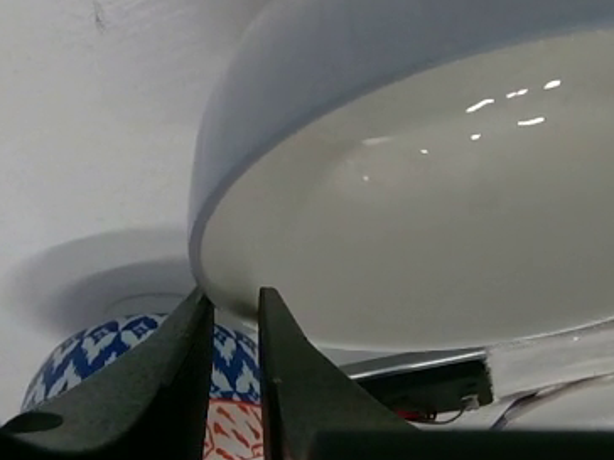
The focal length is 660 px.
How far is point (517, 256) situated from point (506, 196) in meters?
0.017

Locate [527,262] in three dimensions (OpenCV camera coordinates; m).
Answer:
(0.060, 0.009, 0.187)

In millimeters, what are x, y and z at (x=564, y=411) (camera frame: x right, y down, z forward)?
(204, 145, 541)

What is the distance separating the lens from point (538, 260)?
0.609ft

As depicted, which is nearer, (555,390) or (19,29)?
(19,29)

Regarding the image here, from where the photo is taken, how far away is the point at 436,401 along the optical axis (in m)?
0.434

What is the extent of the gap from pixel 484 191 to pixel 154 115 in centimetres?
9.4

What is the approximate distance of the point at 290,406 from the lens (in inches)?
3.25

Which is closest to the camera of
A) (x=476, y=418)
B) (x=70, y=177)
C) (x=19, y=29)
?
(x=19, y=29)

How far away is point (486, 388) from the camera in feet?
1.402

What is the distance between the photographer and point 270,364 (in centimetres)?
9.8

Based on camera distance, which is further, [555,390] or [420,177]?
[555,390]

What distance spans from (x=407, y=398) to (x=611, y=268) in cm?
25.8

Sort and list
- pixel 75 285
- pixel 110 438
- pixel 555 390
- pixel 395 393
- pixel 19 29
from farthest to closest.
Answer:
pixel 555 390
pixel 395 393
pixel 75 285
pixel 19 29
pixel 110 438

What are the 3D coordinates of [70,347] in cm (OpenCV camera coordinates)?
(-9.0, 4.5, 24.6)

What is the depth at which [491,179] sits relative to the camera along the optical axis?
0.608 ft

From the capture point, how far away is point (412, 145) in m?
0.183

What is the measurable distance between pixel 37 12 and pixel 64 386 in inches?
5.54

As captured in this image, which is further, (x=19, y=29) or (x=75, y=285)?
(x=75, y=285)

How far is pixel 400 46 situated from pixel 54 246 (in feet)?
0.594

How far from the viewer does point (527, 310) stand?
187mm

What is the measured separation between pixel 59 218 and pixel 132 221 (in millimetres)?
24

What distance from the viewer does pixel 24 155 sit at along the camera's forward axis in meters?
0.188
